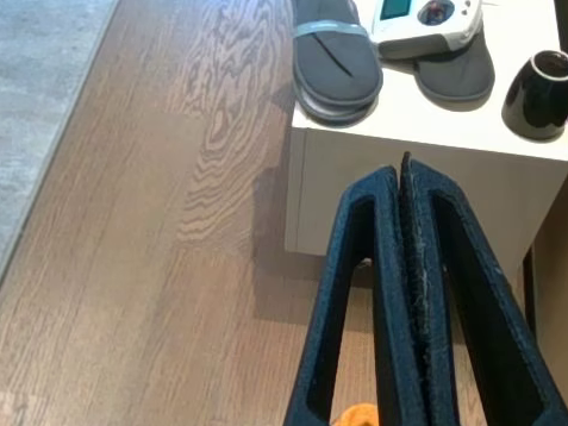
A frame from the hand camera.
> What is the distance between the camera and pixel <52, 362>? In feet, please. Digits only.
4.1
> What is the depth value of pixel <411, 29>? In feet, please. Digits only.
3.5
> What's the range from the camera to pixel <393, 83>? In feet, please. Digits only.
3.5
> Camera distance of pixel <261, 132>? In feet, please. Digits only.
5.1
